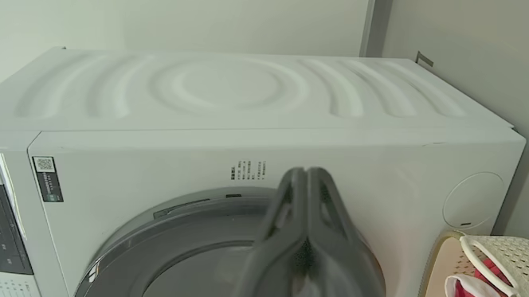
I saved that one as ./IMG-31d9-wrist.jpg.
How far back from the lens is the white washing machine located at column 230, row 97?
~66.7 centimetres
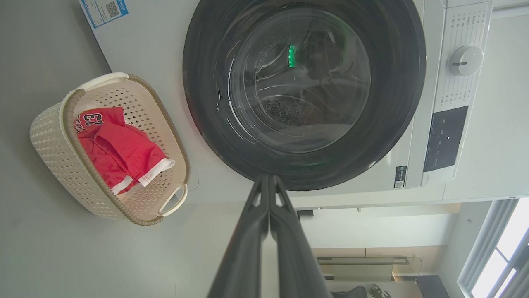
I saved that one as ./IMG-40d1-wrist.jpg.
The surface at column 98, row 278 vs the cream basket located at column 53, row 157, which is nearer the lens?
The cream basket located at column 53, row 157
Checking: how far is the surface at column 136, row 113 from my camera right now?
~44.4 centimetres
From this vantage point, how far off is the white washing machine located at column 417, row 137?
~44.6 centimetres
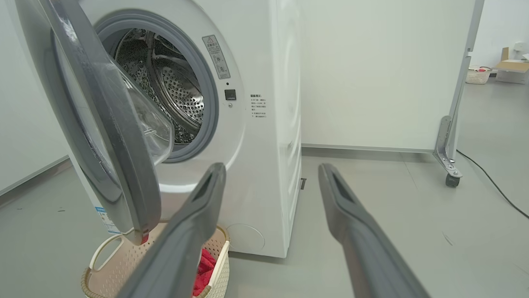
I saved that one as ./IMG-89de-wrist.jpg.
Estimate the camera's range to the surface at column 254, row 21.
~41.7 centimetres
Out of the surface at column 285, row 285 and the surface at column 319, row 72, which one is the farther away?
The surface at column 319, row 72
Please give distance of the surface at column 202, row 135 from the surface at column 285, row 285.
~41.7 centimetres
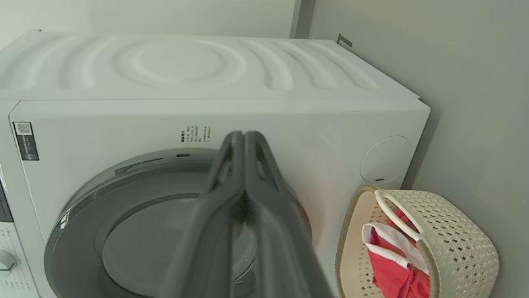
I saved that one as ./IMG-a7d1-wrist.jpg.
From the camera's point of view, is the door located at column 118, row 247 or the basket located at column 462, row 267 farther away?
The door
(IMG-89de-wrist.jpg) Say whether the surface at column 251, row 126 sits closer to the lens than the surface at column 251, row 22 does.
No
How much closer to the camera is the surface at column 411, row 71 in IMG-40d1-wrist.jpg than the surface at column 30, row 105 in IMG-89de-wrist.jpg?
68.5 centimetres
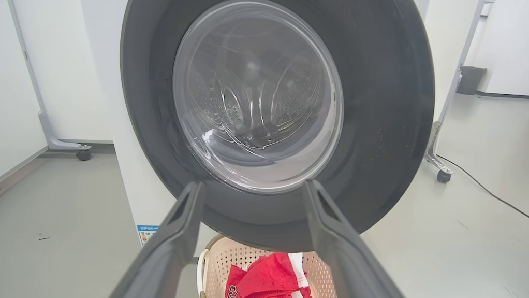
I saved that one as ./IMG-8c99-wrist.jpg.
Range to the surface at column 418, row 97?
~27.5 centimetres
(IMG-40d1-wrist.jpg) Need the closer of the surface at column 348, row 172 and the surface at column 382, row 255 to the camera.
The surface at column 348, row 172
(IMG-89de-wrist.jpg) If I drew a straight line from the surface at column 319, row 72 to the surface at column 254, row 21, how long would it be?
~68.8 centimetres
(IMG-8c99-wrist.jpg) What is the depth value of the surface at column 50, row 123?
~101.4 centimetres
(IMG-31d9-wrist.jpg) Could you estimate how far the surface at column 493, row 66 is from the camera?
~69.7 centimetres
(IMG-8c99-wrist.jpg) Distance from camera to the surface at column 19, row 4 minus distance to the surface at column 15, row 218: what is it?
~13.5 centimetres
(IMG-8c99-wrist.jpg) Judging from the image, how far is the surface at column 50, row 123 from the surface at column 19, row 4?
~45.0 centimetres
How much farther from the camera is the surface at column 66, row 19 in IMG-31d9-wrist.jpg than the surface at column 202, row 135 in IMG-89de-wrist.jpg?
52.7 centimetres
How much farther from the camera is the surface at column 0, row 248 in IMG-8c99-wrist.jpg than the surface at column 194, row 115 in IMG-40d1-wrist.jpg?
11.4 centimetres
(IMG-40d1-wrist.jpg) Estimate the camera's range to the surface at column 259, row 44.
~42.7 centimetres
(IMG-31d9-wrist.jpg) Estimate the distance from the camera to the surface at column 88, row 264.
~57.0 centimetres
